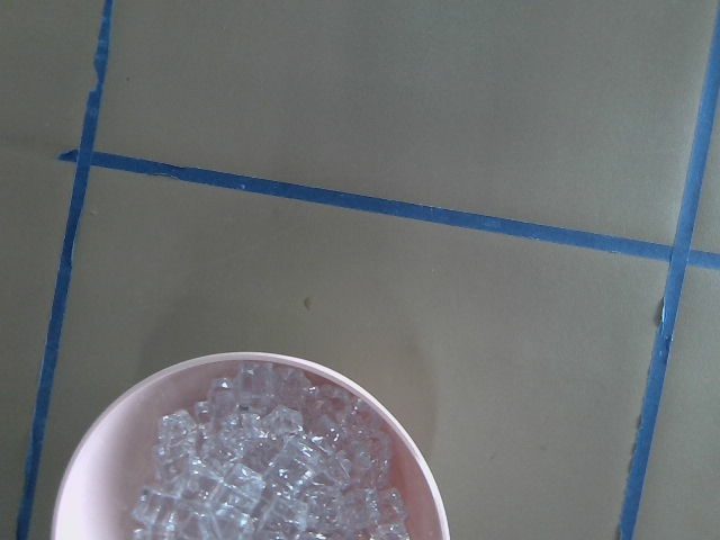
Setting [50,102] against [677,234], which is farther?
[50,102]

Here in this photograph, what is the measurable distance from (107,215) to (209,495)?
0.650 ft

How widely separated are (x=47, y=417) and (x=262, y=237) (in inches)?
7.83

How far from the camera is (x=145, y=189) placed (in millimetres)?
357

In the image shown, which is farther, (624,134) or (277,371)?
(624,134)

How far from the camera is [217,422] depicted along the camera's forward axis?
314 mm

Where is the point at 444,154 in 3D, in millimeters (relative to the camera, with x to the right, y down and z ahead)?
(55, -75, 344)

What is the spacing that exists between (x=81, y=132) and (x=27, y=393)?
0.19 metres

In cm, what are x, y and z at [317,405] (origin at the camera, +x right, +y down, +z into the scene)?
(-2.6, 8.2, 31.2)

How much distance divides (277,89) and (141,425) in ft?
0.75

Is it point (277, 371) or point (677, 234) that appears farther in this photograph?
point (677, 234)

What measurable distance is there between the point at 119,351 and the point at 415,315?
206 millimetres

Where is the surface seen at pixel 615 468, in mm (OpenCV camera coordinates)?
(167, 131, 341)

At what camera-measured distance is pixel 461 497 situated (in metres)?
0.35

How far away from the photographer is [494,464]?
34.6 cm

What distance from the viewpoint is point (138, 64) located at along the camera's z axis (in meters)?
0.36

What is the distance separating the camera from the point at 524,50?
1.115 ft

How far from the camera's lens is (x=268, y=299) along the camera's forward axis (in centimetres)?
35.3

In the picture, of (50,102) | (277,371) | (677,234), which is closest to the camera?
(277,371)

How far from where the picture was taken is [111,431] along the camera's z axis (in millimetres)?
276

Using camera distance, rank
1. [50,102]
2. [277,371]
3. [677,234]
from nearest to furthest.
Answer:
[277,371] < [677,234] < [50,102]

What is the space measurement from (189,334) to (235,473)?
0.325ft

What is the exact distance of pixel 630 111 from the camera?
0.34m
